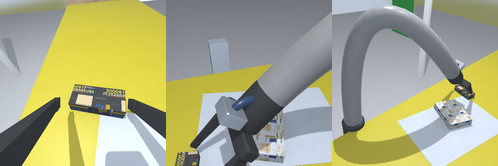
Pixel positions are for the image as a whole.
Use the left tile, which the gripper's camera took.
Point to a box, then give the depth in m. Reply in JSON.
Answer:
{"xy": [98, 100], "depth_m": 0.178}

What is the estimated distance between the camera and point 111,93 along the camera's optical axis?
18.7 centimetres

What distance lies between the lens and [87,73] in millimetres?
267

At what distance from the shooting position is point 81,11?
64.4cm

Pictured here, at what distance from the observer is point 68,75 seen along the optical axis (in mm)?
268

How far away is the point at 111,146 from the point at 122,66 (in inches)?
7.96

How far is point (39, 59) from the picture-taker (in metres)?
1.633

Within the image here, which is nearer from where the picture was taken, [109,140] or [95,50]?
[109,140]

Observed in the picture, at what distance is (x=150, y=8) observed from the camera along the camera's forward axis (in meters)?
0.574

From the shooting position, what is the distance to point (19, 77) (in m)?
1.375

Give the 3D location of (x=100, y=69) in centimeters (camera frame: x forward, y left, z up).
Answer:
(27.3, -4.9, 3.8)

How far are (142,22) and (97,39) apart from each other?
0.846ft

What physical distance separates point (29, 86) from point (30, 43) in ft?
4.118

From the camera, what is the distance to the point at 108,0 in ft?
2.507

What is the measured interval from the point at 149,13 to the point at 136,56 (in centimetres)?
42.2

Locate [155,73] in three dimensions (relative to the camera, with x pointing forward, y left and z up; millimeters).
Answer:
(247, -187, 23)

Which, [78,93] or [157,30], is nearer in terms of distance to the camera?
[78,93]

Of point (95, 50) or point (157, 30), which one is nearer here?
point (95, 50)
